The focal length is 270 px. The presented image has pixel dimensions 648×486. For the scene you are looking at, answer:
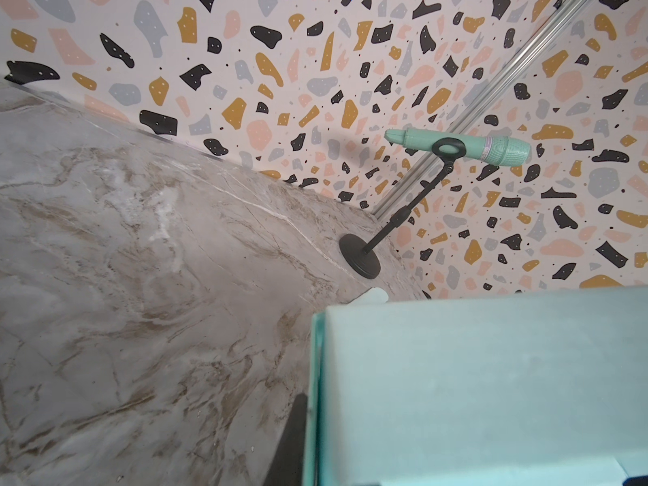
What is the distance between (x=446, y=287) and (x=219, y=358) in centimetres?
68.2

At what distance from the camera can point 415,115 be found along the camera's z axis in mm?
715

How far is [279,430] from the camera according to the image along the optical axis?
0.894 ft

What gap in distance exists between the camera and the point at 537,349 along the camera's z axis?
65 mm

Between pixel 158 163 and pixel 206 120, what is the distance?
0.138 meters

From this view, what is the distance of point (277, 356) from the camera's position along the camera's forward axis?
12.88 inches

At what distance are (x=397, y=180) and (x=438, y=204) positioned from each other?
0.475 ft

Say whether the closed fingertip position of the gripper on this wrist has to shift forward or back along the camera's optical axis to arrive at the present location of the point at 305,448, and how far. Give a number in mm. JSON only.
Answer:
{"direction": "back", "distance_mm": 26}

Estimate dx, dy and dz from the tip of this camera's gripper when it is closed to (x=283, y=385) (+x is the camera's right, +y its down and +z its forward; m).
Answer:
(-0.044, 0.099, 0.216)

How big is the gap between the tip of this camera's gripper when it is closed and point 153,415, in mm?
201

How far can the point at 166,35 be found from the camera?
0.393 meters

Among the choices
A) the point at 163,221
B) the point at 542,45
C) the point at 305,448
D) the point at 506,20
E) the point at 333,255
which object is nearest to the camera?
the point at 305,448

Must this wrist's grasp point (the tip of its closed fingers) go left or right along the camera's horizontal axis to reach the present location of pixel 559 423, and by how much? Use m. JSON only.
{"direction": "right", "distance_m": 0.050}

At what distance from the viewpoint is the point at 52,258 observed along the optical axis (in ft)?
0.795

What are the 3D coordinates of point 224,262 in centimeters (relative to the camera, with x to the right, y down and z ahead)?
(-13.5, 2.6, 36.6)

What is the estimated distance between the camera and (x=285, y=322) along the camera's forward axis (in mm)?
369

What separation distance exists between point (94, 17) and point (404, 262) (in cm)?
75.3

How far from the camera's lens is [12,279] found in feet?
0.706

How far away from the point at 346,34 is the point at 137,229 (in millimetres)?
460

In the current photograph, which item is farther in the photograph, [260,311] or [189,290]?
[260,311]

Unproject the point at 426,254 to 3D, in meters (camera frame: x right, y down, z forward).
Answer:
(0.309, 0.036, 0.834)

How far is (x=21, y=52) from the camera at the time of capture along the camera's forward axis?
0.343m

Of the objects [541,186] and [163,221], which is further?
[541,186]

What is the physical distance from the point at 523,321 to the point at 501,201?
78.3 centimetres

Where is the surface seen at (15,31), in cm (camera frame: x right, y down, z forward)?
(-36.6, -23.5, 33.0)

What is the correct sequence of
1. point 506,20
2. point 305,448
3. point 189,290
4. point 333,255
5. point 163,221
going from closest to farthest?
point 305,448 < point 189,290 < point 163,221 < point 333,255 < point 506,20

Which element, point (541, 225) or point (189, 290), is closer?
point (189, 290)
